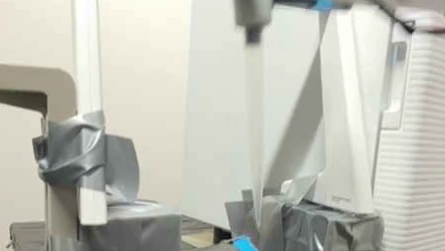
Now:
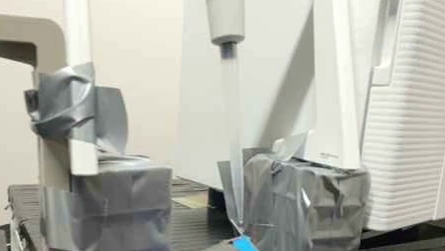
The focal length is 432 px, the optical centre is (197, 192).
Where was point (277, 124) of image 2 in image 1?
[285, 164]
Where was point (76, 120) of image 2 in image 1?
[86, 168]
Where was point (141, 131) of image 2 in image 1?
[145, 167]
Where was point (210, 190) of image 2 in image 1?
[215, 229]
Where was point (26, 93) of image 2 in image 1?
[34, 141]
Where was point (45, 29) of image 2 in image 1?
[55, 78]
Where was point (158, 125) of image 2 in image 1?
[161, 161]
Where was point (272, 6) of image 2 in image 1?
[278, 49]
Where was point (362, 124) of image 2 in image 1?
[372, 166]
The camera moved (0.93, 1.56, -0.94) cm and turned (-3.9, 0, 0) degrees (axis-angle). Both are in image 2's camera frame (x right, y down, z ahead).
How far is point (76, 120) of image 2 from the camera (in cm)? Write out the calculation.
In image 1: (86, 168)
Lens distortion: small
Without the rotation = (86, 168) rotated by (3.9, 0, 0) degrees = (85, 138)
Shift in y = 138 - 120 = 18 px
Pixels from centre = 138 - 192 = -54 px
Depth = (focal length * move down - pixels from centre * move ahead) / shift = (432 * 1.56 - (-54) * (-0.94)) / 18 = (673.92 - 50.76) / 18 = 623.16 / 18 = 34.6 cm
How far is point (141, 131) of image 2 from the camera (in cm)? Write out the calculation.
In image 1: (145, 167)
Lens distortion: small
Without the rotation = (145, 167) rotated by (3.9, 0, 0) degrees = (145, 137)
Shift in y = 137 - 131 = 6 px, too small to triangulate
Estimated depth: about 113.1 cm
